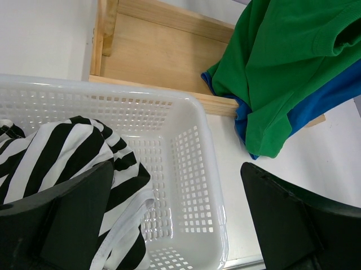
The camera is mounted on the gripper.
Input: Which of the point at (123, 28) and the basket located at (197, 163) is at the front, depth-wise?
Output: the basket located at (197, 163)
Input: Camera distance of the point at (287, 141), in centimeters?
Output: 55.7 cm
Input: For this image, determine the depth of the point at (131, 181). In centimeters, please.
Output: 27.0 cm
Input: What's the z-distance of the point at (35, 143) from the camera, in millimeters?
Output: 216 mm
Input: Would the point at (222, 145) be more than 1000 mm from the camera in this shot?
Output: no
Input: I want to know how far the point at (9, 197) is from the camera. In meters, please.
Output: 0.204 m
